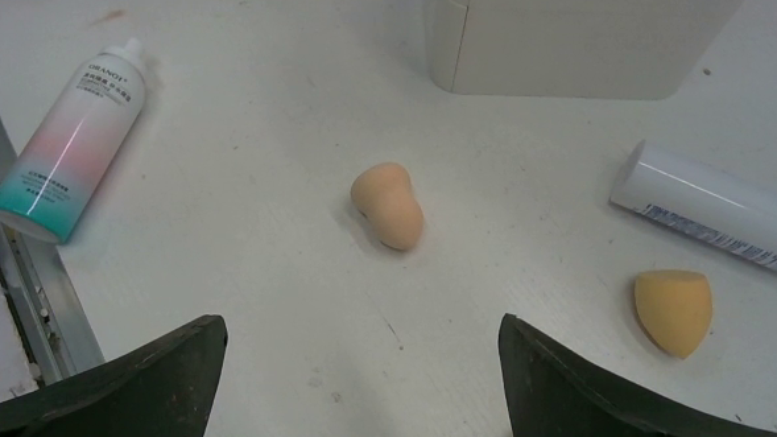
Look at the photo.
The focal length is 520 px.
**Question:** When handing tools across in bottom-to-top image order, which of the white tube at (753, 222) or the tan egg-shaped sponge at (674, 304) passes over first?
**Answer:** The tan egg-shaped sponge.

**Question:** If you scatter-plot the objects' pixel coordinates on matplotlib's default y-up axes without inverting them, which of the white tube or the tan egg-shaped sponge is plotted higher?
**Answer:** The tan egg-shaped sponge.

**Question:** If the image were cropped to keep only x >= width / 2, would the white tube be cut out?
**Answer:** No.

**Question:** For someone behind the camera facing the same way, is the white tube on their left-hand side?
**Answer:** No.

